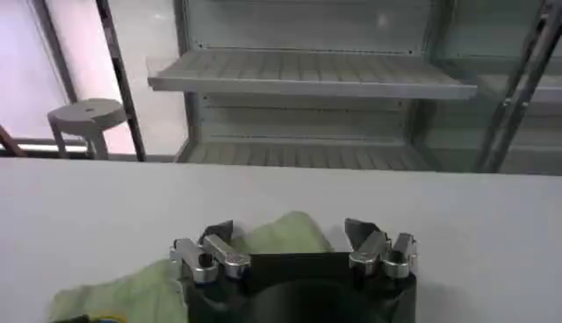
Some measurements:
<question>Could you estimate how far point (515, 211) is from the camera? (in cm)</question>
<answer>24.6 cm</answer>
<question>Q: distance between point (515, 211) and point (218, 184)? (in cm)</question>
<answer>26.0 cm</answer>
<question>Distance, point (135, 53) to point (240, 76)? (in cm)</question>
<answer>33.8 cm</answer>
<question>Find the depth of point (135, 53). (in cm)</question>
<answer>86.2 cm</answer>
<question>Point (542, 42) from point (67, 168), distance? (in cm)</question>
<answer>88.8 cm</answer>
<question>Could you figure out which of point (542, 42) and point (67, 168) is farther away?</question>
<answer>Point (542, 42)</answer>
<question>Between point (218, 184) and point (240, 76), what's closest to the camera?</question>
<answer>Point (218, 184)</answer>
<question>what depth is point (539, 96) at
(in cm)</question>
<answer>76.4 cm</answer>
